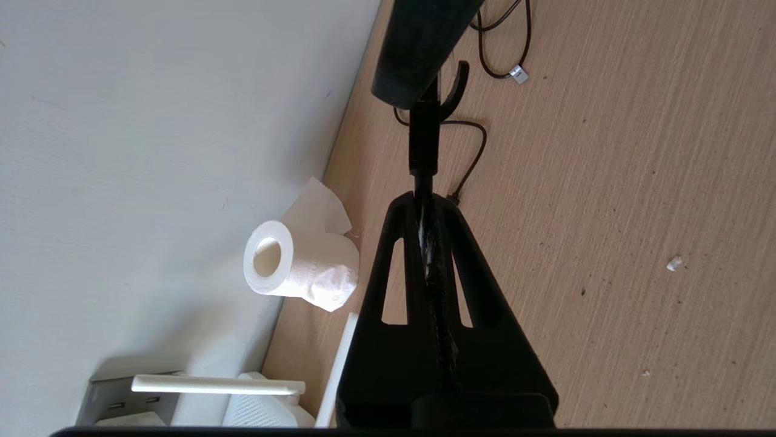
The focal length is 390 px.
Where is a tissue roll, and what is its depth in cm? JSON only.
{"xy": [297, 266], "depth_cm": 37.0}
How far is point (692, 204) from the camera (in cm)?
27.2
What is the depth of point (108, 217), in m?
0.339
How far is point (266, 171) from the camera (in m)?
0.438
